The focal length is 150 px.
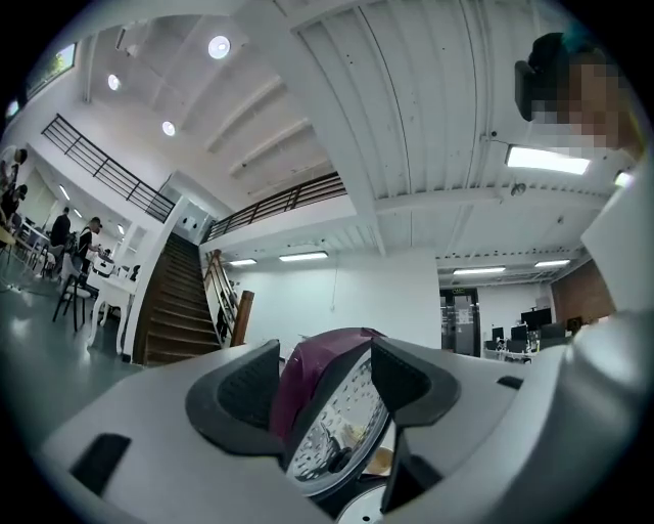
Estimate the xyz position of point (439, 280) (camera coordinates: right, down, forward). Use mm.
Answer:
(2992, 426, 3522)

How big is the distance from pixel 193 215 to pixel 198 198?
1.158 meters

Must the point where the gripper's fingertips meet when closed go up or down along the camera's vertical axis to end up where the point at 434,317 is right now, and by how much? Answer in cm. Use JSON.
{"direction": "down", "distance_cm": 82.0}

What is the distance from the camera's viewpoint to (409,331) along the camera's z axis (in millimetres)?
2258

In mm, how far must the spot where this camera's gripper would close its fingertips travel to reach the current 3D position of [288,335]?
3488

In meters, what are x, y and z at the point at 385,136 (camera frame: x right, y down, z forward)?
(0.568, -1.223, 1.171)

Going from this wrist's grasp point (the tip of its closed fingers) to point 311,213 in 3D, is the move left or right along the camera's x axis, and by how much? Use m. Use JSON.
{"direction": "left", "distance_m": 0.246}

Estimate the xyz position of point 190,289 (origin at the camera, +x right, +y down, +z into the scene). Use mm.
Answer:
(-2967, 534, 2726)

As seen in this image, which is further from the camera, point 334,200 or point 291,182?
point 291,182

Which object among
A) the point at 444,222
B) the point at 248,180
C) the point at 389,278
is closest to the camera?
the point at 444,222

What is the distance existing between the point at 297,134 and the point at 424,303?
19.024 feet

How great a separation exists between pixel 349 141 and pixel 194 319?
3440mm

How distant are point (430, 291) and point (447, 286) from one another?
78.82 inches

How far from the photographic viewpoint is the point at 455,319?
3922 mm

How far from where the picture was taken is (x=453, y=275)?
3244mm

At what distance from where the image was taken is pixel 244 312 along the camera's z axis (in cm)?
222.8

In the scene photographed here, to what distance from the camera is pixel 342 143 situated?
3.729ft

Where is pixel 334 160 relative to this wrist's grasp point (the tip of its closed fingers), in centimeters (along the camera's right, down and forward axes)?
(7.2, -103.3, 117.4)

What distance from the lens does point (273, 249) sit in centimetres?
375.8

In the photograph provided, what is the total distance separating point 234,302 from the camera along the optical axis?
2.470 m

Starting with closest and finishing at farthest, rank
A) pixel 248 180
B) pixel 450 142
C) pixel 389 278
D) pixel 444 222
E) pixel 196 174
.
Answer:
pixel 450 142 < pixel 444 222 < pixel 389 278 < pixel 196 174 < pixel 248 180

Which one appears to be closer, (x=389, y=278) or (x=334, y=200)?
(x=334, y=200)

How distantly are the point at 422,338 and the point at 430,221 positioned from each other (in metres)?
1.872

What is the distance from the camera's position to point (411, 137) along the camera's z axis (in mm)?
1114

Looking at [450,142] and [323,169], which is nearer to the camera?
[450,142]

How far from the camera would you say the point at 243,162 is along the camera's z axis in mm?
5104

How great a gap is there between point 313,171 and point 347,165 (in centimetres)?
465.0
